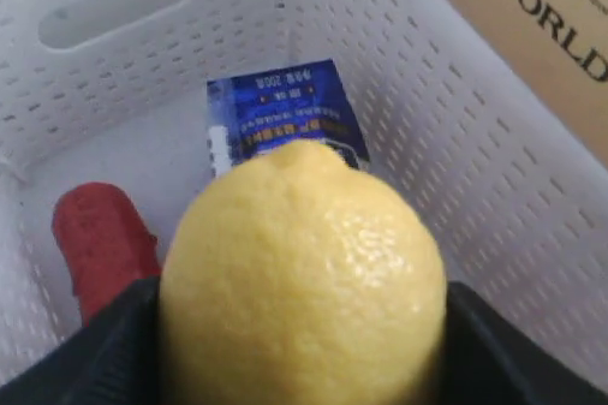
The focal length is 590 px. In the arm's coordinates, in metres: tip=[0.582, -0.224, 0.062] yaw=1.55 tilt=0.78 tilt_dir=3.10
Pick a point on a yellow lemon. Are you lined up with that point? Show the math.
Yellow lemon: pixel (304, 287)
Going straight down, the gripper lands at: (306, 323)
Offset right in the picture ≈ -0.002 m
Offset up in the picture ≈ -0.001 m
Picture right, in the arm's axes = (cos(yaw), sin(yaw)) = (cos(1.55), sin(1.55)) = (0.021, 1.000)
Picture up, in the arm's axes = (-sin(yaw), cos(yaw)) = (-1.000, 0.021)
Move = offset right × picture right + offset up × picture up = -0.002 × (0.021, 1.000) + (-0.001) × (-1.000, 0.021) = (0.001, -0.002) m
Target = tip + move = (0.582, -0.224) + (0.001, -0.002) = (0.583, -0.226) m
Distance to move = √(0.001² + (-0.002)²) = 0.002 m
Lined up (within 0.02 m)? 0.002 < 0.02, so yes
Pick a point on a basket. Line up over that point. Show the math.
Basket: pixel (69, 48)
Going straight down, the gripper lands at: (306, 323)
Offset right in the picture ≈ -0.079 m
Offset up in the picture ≈ 0.098 m
Picture right, in the arm's axes = (cos(yaw), sin(yaw)) = (cos(1.55), sin(1.55)) = (0.021, 1.000)
Picture up, in the arm's axes = (-sin(yaw), cos(yaw)) = (-1.000, 0.021)
Move = offset right × picture right + offset up × picture up = -0.079 × (0.021, 1.000) + 0.098 × (-1.000, 0.021) = (-0.100, -0.077) m
Target = tip + move = (0.582, -0.224) + (-0.100, -0.077) = (0.482, -0.301) m
Distance to move = √((-0.100)² + (-0.077)²) = 0.126 m
Already lined up (within 0.02 m)? 0.126 ≥ 0.02, so no
